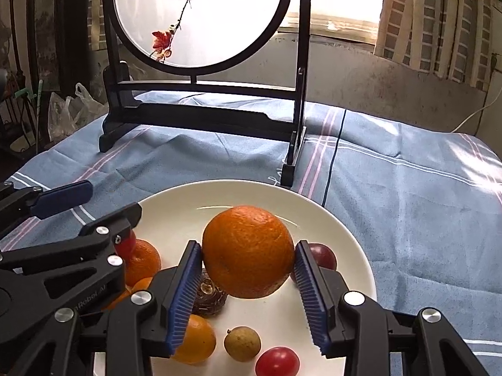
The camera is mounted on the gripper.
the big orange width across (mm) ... 41
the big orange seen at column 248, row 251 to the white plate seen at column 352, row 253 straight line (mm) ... 154
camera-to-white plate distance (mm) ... 223
